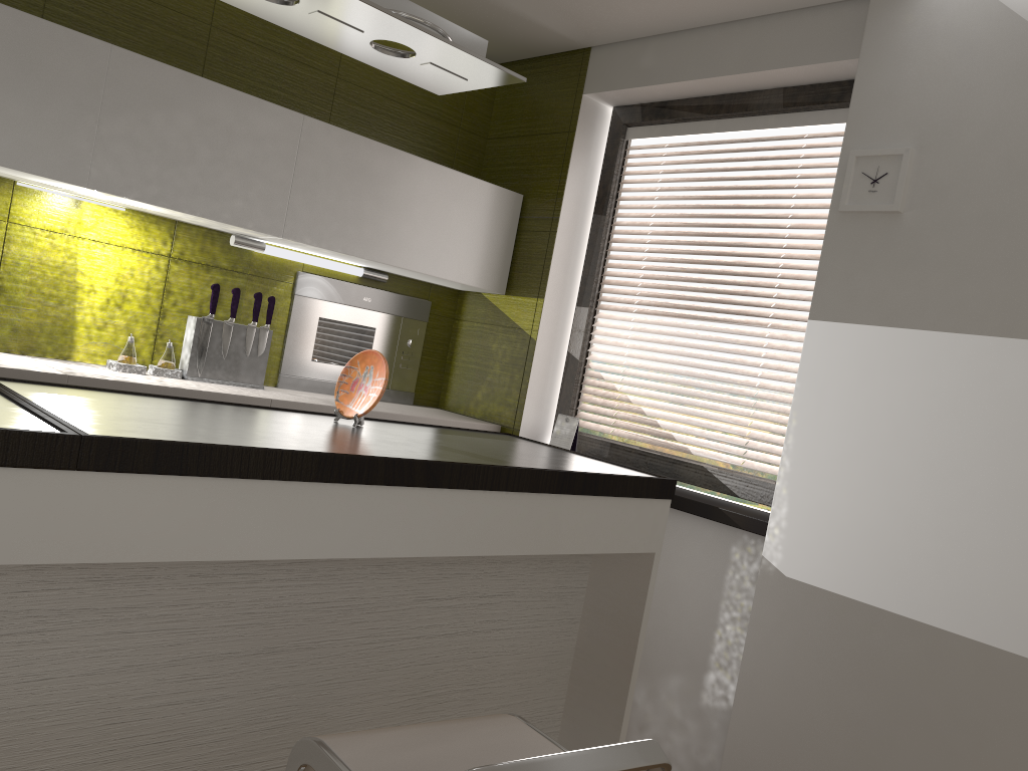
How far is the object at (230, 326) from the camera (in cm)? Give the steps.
Endpoints: (237, 288), (222, 357)
Actual span ≈ 25.6 cm
Span in the image = √((237 − 222)² + (357 − 288)²) = 71 px
Focal length ≈ 890 px
Depth = focal length × actual span / span in the image = 890 × 25.6 / 71 = 320.9 cm
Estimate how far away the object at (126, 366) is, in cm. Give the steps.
Endpoints: (106, 364), (146, 370)
Actual span ≈ 13.9 cm
Span in the image = √((146 − 106)² + (370 − 364)²) = 40 px
Depth = focal length × actual span / span in the image = 890 × 13.9 / 40 = 309.3 cm
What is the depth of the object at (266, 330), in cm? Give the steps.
Endpoints: (269, 296), (261, 355)
Actual span ≈ 22.0 cm
Span in the image = √((269 − 261)² + (355 − 296)²) = 60 px
Depth = focal length × actual span / span in the image = 890 × 22.0 / 60 = 326.3 cm
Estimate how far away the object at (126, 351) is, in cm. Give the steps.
Endpoints: (132, 335), (118, 362)
Actual span ≈ 10.1 cm
Span in the image = √((132 − 118)² + (362 − 335)²) = 30 px
Depth = focal length × actual span / span in the image = 890 × 10.1 / 30 = 299.6 cm
